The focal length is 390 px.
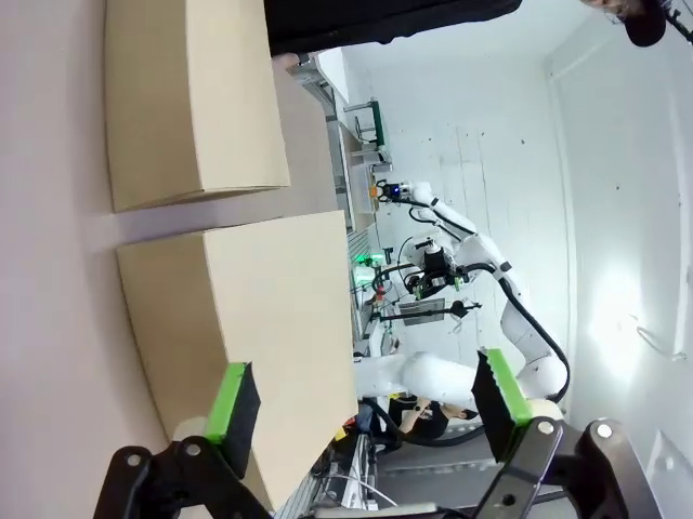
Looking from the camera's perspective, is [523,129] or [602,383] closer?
[602,383]

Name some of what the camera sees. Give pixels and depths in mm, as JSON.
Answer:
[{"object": "box", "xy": [250, 325], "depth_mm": 299}]

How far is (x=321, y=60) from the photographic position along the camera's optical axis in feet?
3.80

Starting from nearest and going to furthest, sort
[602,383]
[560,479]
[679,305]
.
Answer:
[560,479] → [679,305] → [602,383]

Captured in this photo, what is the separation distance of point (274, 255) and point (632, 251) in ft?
9.72

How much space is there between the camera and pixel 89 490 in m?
0.20

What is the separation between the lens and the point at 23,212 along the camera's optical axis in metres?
0.18

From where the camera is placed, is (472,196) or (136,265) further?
(472,196)

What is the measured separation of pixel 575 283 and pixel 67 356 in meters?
4.05

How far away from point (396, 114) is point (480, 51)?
108.5 centimetres

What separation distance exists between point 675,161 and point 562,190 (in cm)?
179.9

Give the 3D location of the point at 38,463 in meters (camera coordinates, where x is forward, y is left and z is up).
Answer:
(0.167, 0.193, -0.124)

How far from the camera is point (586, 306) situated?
3197 millimetres

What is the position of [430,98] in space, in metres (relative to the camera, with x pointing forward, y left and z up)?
(3.702, -0.857, 1.697)

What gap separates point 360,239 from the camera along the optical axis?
2.48 meters

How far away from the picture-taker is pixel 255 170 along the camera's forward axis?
0.34 meters

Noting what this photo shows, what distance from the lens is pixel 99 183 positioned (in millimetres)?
254

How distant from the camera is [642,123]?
1988 millimetres
